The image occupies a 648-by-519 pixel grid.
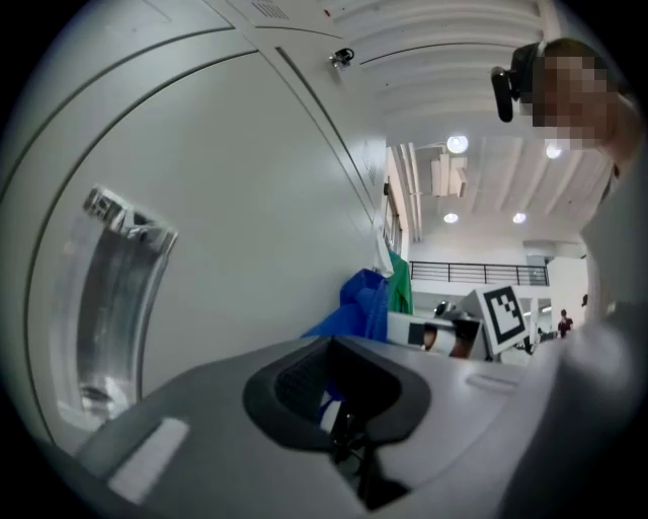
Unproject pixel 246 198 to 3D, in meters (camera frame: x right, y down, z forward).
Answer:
(-0.044, -0.034, 0.075)

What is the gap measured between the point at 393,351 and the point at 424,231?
22.553 feet

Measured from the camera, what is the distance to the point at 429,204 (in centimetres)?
449.0

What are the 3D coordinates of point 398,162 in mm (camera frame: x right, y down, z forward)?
(1837, -2464, 3286)

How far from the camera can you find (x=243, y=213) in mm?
75

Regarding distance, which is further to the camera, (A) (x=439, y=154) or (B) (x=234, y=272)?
(A) (x=439, y=154)

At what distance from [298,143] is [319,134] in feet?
0.128

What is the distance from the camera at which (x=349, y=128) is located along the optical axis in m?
0.175

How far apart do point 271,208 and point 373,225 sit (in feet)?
0.661

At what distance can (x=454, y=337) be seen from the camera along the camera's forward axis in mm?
110

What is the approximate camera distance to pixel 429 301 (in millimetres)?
5197

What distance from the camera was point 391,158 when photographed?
3.086 meters

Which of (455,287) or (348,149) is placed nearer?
(348,149)

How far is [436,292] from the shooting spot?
473.4 centimetres

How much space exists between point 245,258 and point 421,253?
6559 millimetres

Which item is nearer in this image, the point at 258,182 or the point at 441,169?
the point at 258,182

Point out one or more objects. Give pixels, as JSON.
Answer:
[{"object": "clear handle", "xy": [115, 295]}]

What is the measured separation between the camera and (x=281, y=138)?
0.295 ft
